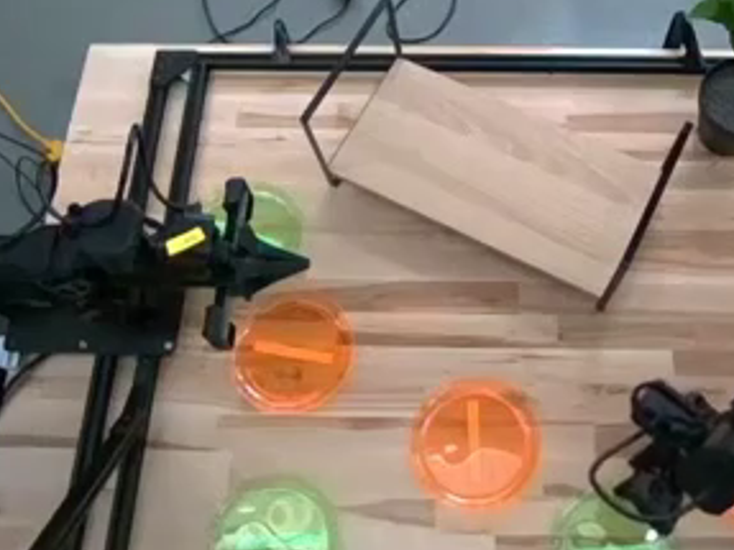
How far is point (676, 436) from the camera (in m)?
0.83
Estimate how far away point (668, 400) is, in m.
0.85
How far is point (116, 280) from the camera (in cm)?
85.9
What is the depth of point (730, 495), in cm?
72.8
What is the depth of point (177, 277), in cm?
85.7
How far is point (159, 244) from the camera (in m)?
0.86
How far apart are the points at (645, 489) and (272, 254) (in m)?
0.45
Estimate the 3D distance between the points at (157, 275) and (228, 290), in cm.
7.6
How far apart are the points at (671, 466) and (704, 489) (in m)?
0.11
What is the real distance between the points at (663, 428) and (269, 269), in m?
0.44
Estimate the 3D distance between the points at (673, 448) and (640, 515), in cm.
7.5
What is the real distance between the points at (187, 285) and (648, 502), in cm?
52.2
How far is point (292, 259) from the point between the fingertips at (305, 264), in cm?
1.5
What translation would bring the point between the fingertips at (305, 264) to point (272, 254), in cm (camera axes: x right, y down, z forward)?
-3.4, -1.2, -0.8
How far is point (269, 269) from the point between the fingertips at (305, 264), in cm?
3.8
